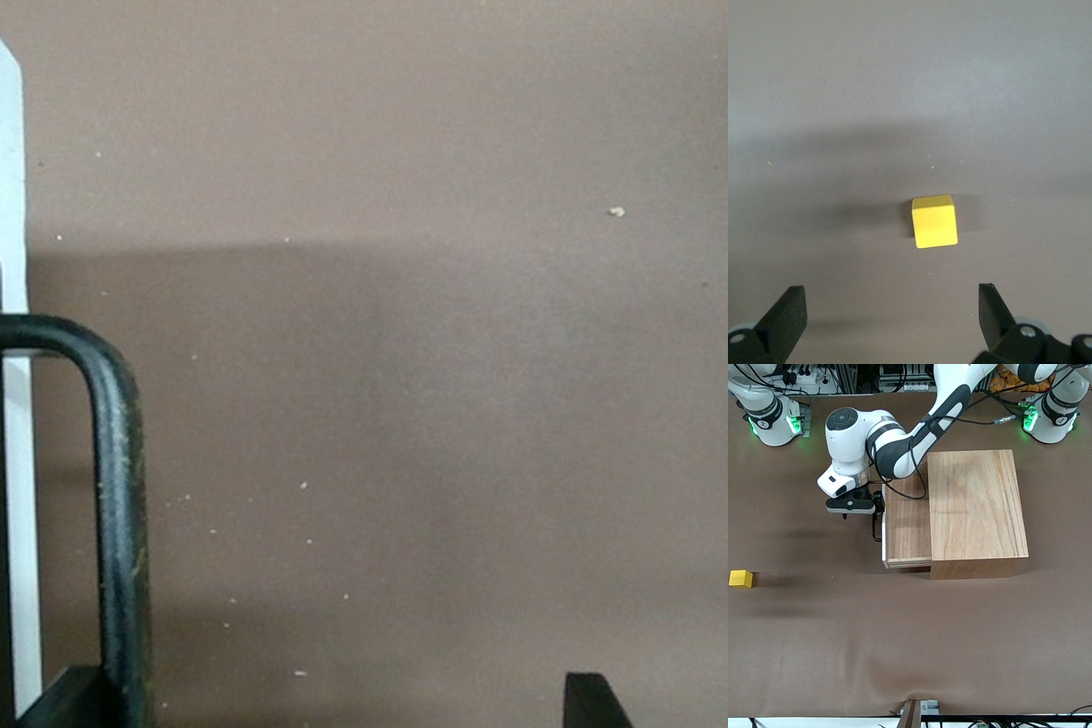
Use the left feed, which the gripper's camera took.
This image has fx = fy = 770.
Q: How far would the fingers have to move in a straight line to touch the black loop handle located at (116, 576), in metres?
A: Roughly 0.06 metres.
